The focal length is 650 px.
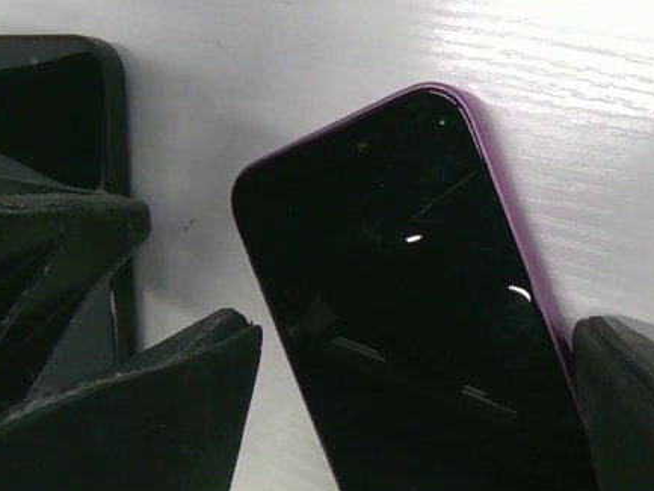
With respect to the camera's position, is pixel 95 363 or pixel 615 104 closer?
pixel 615 104

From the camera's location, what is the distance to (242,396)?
0.143m

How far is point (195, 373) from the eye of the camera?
116 mm

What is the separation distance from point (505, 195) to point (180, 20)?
0.105 m

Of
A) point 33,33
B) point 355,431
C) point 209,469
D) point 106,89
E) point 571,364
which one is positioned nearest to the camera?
point 209,469

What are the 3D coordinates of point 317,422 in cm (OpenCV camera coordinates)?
(-0.2, 4.7, 17.5)

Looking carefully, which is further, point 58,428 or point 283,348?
point 283,348

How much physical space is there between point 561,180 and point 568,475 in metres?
0.069

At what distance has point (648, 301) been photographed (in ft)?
0.445

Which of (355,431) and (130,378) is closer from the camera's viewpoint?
(130,378)

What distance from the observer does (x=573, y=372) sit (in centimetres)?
14.3

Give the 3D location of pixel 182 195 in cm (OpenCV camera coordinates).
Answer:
(-4.1, -1.4, 19.7)

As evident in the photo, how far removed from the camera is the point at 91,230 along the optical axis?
17.3cm

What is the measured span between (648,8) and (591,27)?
0.012 metres

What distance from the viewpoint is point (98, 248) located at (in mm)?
178

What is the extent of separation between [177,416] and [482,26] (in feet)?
0.345

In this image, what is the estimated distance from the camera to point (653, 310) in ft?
0.444

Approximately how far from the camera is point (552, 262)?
0.477 ft

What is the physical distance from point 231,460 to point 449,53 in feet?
0.335

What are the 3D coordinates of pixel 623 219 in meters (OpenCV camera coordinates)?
(0.065, -0.006, 0.136)

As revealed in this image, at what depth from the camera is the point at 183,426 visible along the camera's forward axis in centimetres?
11.1

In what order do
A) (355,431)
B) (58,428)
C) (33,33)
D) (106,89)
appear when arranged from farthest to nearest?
(33,33) → (106,89) → (355,431) → (58,428)
